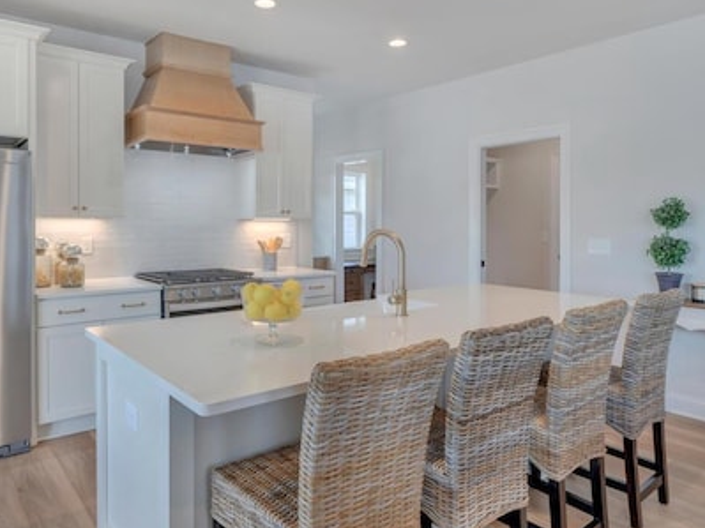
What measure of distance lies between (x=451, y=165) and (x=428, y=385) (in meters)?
4.10

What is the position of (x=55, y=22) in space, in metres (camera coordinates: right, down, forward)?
(-2.03, -1.66, 3.52)

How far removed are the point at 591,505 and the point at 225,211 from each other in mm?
3358

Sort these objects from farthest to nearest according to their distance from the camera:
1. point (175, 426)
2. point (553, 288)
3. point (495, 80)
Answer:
point (553, 288)
point (495, 80)
point (175, 426)

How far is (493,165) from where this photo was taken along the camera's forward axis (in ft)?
20.9

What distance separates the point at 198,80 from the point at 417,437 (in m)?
3.29

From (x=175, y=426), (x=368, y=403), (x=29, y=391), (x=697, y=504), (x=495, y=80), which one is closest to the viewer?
(x=368, y=403)

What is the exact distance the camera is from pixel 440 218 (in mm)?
5295

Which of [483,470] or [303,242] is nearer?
[483,470]

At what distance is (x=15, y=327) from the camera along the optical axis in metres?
2.99

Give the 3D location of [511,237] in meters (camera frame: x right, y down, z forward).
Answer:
(1.92, -0.33, 6.48)

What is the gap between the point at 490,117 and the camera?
481cm

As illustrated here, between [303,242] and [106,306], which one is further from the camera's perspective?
[303,242]

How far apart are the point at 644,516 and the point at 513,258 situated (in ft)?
13.9

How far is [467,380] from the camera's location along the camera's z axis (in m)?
1.45

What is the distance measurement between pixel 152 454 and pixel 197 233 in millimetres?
2950

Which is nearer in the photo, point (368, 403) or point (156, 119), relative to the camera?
point (368, 403)

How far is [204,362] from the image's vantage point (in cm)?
154

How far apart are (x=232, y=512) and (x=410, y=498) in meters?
0.49

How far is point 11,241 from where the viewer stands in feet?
9.65

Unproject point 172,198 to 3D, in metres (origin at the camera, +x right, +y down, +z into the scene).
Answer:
(-1.44, -0.53, 4.19)

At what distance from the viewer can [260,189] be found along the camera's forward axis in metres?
4.39

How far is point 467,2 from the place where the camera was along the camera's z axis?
3.26 meters
